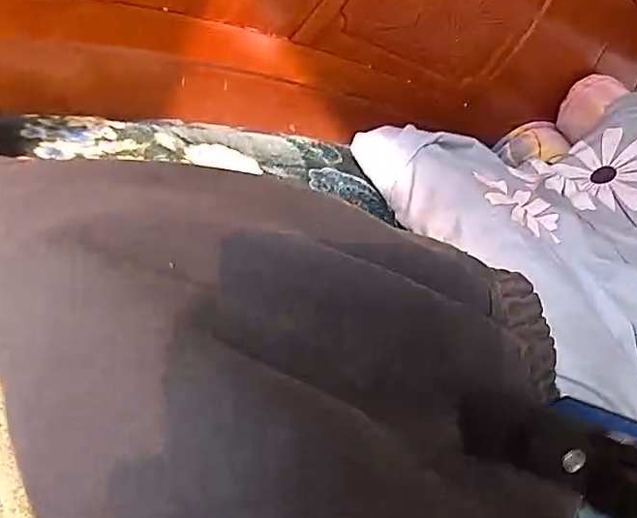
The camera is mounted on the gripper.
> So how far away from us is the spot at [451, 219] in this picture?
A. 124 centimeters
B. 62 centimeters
B
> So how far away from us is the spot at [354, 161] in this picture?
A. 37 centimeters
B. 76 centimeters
B
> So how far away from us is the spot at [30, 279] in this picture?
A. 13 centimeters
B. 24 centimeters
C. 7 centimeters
A
